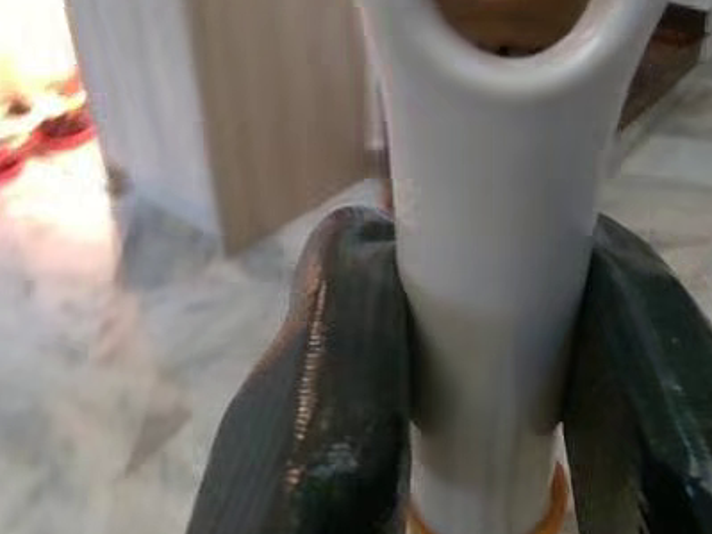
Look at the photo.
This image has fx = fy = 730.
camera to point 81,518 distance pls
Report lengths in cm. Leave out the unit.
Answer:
100.3
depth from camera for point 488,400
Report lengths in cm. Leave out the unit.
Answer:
8.2
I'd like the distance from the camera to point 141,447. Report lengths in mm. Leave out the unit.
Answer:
1077
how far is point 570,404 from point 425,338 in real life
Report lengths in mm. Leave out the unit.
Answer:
21
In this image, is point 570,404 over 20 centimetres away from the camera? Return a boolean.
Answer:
false
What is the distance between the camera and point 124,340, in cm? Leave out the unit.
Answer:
125.2
